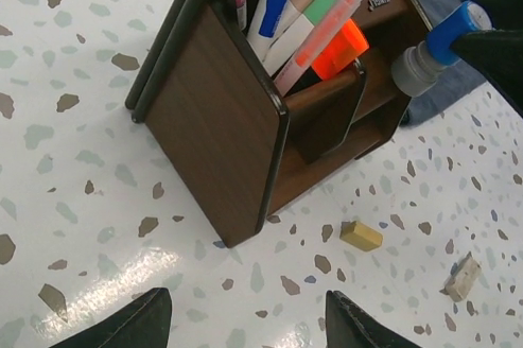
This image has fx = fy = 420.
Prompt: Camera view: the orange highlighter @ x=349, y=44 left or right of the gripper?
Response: From what I can see, right.

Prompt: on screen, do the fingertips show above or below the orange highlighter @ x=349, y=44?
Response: In the frame, the fingertips are below the orange highlighter @ x=349, y=44.

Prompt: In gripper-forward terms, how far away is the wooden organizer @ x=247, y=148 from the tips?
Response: Roughly 12.0 centimetres.

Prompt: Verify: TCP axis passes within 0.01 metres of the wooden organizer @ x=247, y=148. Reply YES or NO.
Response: NO

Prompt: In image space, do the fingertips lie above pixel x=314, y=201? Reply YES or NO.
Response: NO.

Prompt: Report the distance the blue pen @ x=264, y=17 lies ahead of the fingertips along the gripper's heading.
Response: Looks like 15.9 centimetres.

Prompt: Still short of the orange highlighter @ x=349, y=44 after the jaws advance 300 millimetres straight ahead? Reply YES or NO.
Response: NO

